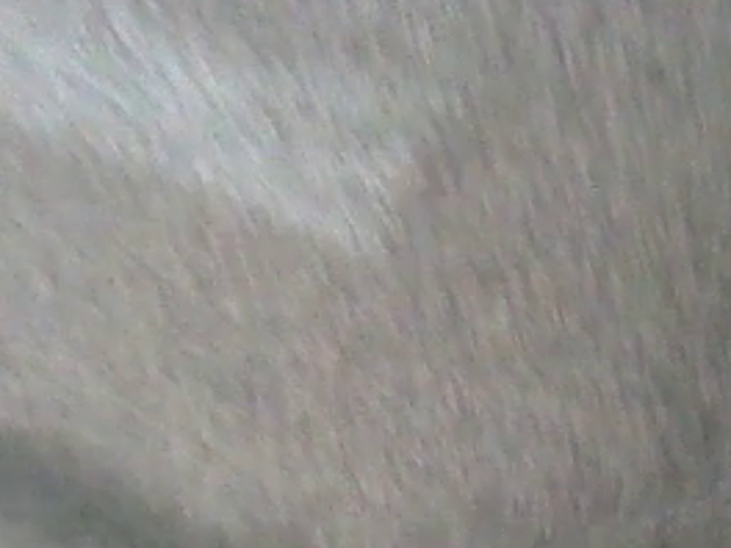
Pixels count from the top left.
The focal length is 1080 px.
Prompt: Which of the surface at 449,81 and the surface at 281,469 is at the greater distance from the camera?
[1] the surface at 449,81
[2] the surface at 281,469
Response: [2]

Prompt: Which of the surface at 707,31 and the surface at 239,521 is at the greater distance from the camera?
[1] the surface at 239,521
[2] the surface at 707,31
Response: [1]

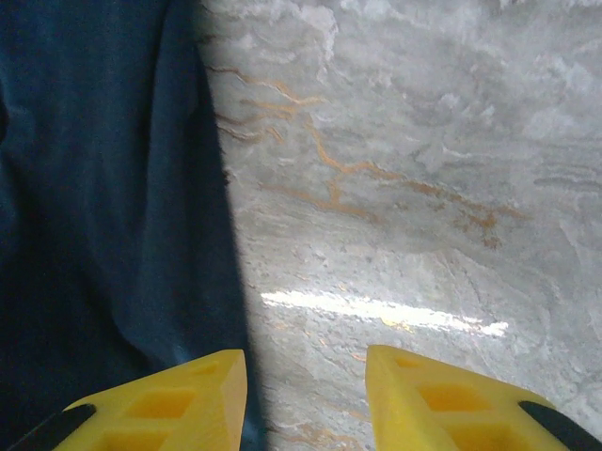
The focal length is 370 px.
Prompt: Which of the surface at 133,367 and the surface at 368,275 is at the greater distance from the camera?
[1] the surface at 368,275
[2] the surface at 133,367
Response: [2]

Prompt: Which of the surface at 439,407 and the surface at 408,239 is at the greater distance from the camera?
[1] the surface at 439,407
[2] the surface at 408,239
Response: [2]

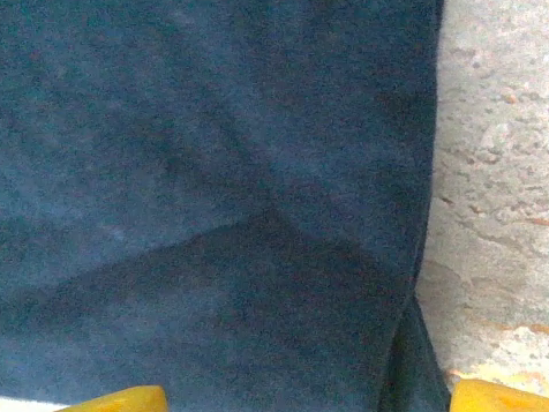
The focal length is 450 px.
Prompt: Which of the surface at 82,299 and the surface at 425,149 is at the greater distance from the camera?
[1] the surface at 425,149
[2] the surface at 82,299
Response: [2]

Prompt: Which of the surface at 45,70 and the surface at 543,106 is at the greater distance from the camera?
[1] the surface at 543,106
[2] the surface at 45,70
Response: [2]

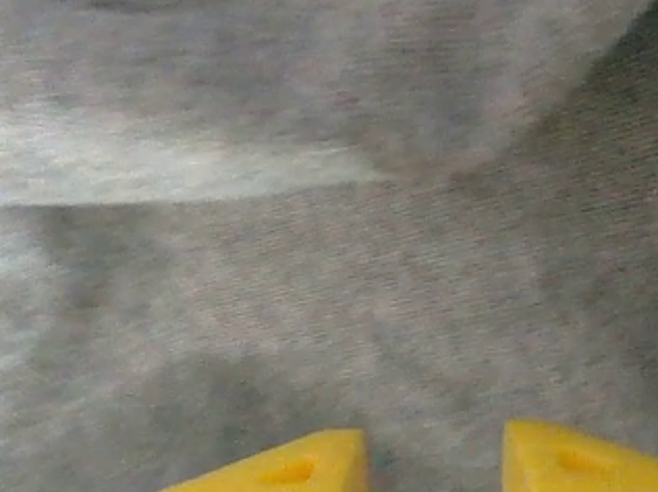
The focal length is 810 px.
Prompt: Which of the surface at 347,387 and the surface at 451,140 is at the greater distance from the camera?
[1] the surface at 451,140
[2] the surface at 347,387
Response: [2]

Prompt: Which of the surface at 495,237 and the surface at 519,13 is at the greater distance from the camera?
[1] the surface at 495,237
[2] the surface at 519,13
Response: [1]

